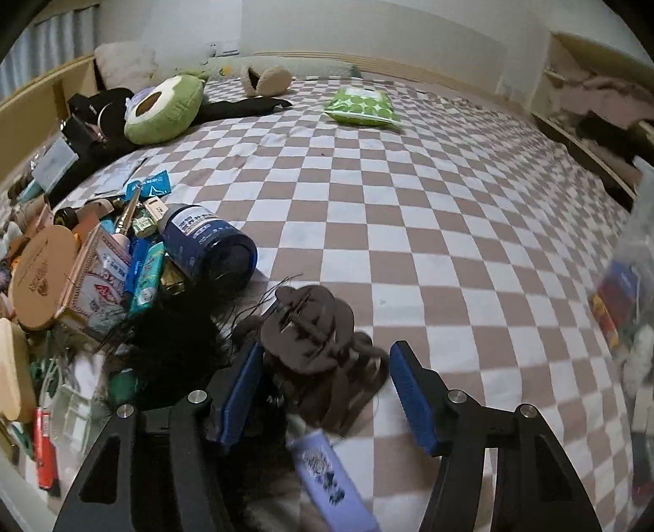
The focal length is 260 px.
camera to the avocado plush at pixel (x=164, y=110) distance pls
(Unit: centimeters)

33.0cm

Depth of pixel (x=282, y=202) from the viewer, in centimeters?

26.4cm

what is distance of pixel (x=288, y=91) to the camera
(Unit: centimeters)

64.7cm

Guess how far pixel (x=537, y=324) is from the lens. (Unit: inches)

6.9in

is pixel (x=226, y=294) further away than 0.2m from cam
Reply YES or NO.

NO

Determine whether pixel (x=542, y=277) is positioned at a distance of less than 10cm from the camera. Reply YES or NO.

NO

